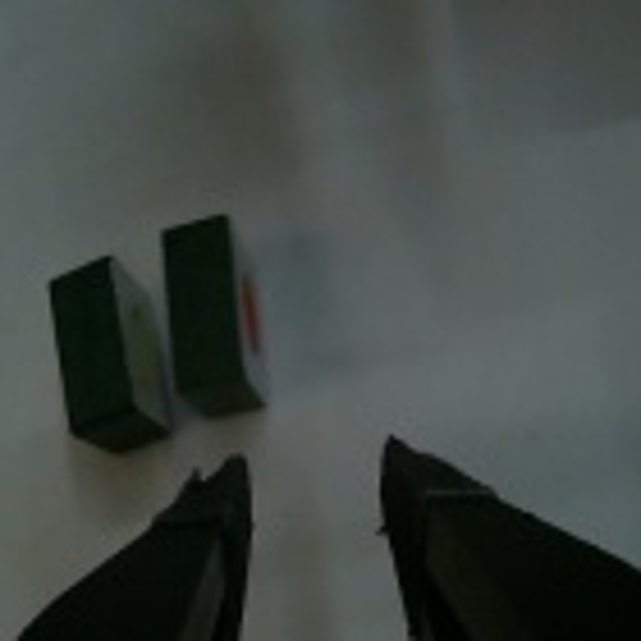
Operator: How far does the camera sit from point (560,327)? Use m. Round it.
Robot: 0.23 m
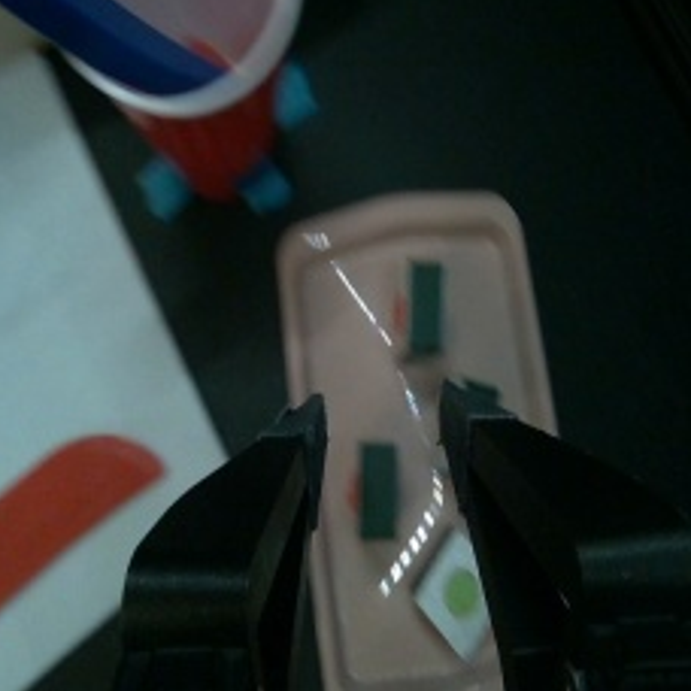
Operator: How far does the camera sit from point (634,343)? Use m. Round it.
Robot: 0.28 m
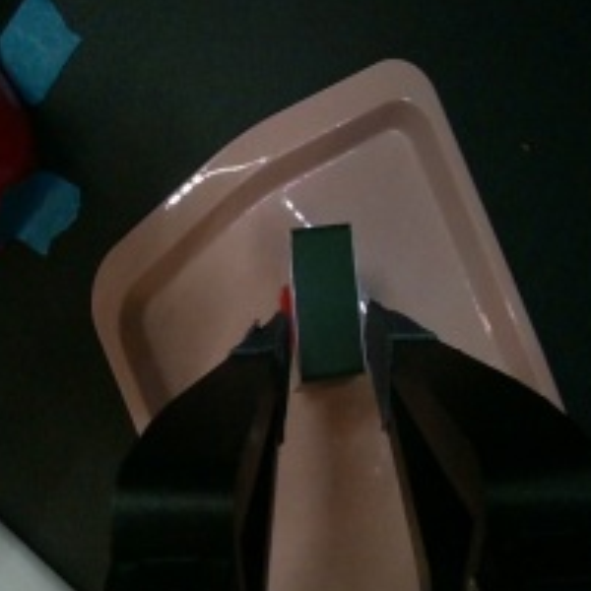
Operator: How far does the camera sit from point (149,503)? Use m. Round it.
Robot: 0.07 m
